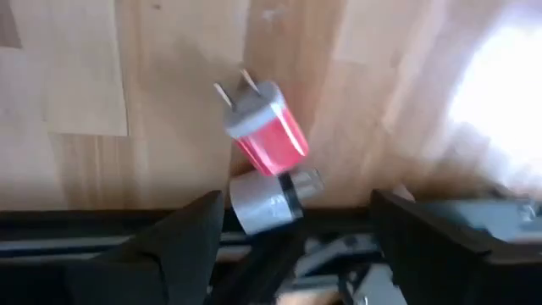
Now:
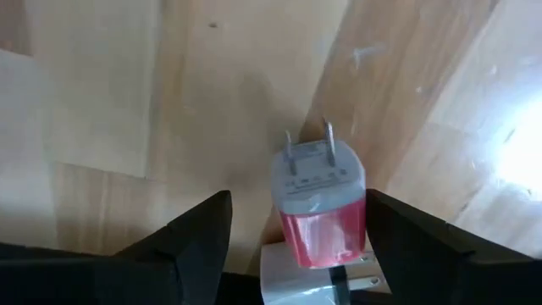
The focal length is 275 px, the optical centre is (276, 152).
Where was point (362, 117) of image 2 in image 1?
[283, 63]
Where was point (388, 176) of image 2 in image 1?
[314, 107]
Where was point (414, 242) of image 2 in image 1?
on the gripper
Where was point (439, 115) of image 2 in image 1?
[340, 53]
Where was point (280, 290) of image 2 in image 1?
[246, 202]
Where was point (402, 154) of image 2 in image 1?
[320, 88]
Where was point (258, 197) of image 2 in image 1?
[219, 139]
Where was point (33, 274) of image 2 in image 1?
on the gripper
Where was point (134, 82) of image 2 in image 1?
[105, 60]
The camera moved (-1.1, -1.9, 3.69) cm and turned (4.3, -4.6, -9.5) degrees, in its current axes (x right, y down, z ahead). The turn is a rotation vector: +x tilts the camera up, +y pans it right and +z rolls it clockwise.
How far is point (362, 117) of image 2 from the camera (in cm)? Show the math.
Same point in image 1: (283, 63)
Lens distortion: small
With the camera's turn undone = (283, 63) rotated by (-4.3, 4.6, 9.5) degrees = (317, 89)
Parallax in x = 317 - 362 = -45 px
Pixels from centre = 317 - 276 = 41 px
Depth = (focal length * move right - pixels from centre * move ahead) / parallax = (275 * (-1.1) - 41 * 3.69) / (-45) = (-302.5 - 151.29) / (-45) = -453.79 / (-45) = 10.1 cm
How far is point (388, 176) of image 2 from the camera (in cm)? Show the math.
Same point in image 1: (314, 107)
Lens distortion: small
With the camera's turn undone = (314, 107) rotated by (-4.3, 4.6, 9.5) degrees = (342, 136)
Parallax in x = 342 - 388 = -46 px
Pixels from centre = 342 - 276 = 66 px
Depth = (focal length * move right - pixels from centre * move ahead) / parallax = (275 * (-1.1) - 66 * 3.69) / (-46) = (-302.5 - 243.54) / (-46) = -546.04 / (-46) = 11.9 cm
